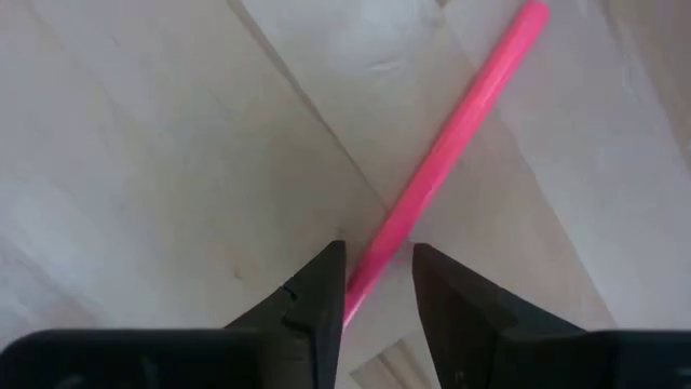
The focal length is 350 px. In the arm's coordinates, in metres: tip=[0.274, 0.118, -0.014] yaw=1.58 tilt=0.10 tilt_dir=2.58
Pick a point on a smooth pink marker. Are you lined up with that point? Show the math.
Smooth pink marker: pixel (441, 155)
Where the gripper would land: (381, 256)
Gap right in the picture ~ 0.016 m
Gap up in the picture ~ 0.031 m
Picture right, in the arm's axes = (cos(yaw), sin(yaw)) = (cos(1.58), sin(1.58)) = (-0.009, 1.000)
Picture up, in the arm's axes = (-sin(yaw), cos(yaw)) = (-1.000, -0.009)
Move = gap right * picture right + gap up * picture up = 0.016 * (-0.009, 1.000) + 0.031 * (-1.000, -0.009) = (-0.031, 0.016) m
Goal = tip + move = (0.274, 0.118) + (-0.031, 0.016) = (0.243, 0.134) m
Length of the move = sqrt((-0.031)**2 + 0.016**2) = 0.035 m
Lined up (within 0.02 m)? 0.035 >= 0.02, so no
